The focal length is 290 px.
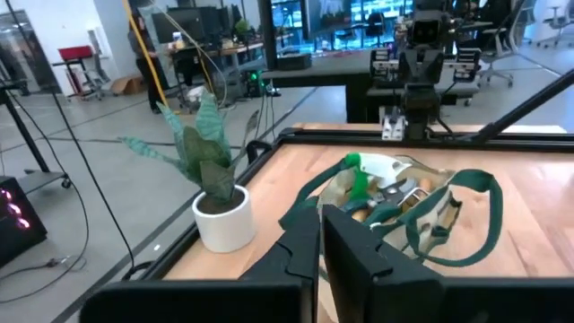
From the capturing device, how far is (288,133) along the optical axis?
2.896 ft

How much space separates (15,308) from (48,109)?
4884 mm

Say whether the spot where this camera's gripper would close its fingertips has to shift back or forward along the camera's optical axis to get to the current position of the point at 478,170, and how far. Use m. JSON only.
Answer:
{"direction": "forward", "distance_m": 0.205}

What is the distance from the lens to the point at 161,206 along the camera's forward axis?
7.463 feet

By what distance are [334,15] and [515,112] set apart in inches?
32.45

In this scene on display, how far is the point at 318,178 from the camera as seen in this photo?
37.3cm

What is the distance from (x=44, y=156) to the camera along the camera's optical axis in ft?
11.153

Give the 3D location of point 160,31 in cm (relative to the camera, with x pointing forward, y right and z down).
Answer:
(464.5, -208.3, -214.0)

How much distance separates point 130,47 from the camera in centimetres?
588.4

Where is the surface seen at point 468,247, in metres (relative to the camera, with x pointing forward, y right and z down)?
(0.420, 0.262, 0.120)

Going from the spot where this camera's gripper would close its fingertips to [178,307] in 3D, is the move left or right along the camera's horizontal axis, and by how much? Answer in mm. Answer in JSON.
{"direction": "left", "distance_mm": 24}

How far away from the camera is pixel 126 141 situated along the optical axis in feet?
1.264

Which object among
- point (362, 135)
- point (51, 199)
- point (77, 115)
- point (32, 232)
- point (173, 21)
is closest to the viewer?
point (362, 135)

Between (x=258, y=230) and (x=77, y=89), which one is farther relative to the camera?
(x=77, y=89)

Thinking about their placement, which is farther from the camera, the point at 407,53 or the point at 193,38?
the point at 193,38

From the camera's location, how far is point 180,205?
2271mm

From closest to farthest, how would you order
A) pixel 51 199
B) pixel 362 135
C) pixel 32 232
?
pixel 362 135
pixel 32 232
pixel 51 199

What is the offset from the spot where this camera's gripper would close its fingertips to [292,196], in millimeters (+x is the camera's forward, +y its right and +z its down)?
(489, -3, 45)

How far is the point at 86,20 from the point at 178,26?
2250mm

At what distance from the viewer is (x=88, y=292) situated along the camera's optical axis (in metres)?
1.577

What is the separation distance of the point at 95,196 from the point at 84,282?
1.105m

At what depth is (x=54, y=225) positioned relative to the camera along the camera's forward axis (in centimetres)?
219.7

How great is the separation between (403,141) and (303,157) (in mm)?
256

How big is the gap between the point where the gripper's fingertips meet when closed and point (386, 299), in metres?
0.058

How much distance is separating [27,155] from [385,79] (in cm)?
433.5

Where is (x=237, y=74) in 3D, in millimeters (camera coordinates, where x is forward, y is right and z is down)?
(5015, -901, -1551)

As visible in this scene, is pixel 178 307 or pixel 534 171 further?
pixel 534 171
